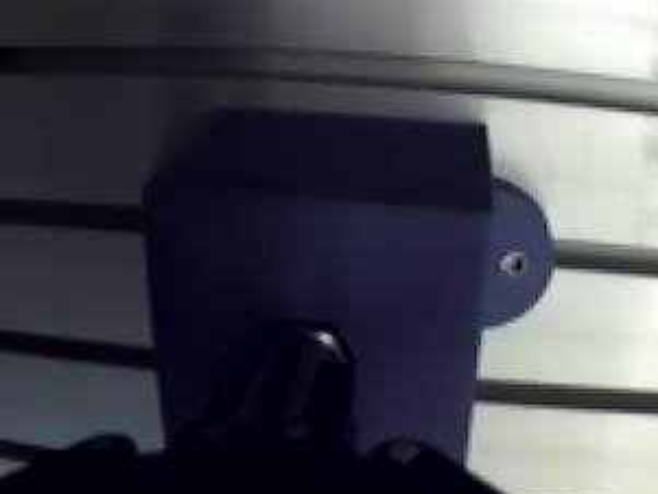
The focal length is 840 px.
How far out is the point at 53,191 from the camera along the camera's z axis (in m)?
0.257

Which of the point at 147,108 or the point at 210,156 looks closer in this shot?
the point at 210,156

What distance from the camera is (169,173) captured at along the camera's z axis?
0.182m

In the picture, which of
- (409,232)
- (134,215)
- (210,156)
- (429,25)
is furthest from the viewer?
(134,215)

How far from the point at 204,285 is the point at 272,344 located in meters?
0.020

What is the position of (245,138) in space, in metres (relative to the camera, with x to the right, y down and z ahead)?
(-0.021, -0.027, 0.208)

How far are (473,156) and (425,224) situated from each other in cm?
3.9

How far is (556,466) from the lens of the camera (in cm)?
27.1

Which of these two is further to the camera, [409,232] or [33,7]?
[33,7]

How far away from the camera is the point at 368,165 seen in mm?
192

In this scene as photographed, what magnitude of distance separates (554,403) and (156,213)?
0.152 meters

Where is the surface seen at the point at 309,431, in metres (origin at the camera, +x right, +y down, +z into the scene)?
(-0.004, 0.030, 0.137)

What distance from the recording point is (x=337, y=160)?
193 millimetres

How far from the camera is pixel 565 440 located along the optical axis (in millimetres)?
266

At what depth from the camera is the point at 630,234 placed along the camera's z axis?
0.233 metres

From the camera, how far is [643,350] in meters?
0.248

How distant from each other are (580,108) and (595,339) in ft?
0.243

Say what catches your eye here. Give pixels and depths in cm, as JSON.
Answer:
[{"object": "round mounting ear", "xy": [512, 272], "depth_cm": 23.4}]
